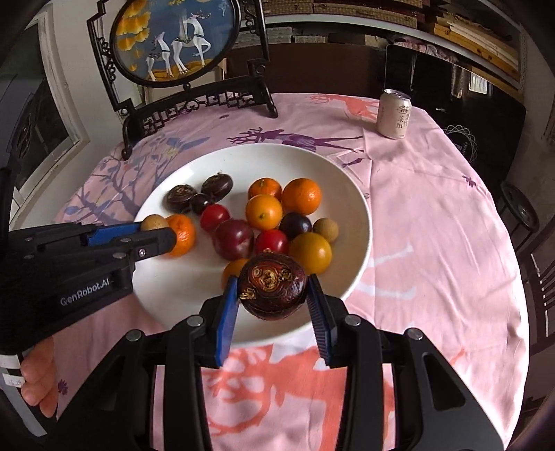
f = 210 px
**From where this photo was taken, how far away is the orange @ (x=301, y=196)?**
206 mm

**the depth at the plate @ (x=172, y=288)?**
186 mm

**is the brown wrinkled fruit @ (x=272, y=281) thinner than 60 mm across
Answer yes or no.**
Yes

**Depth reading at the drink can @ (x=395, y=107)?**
292 mm

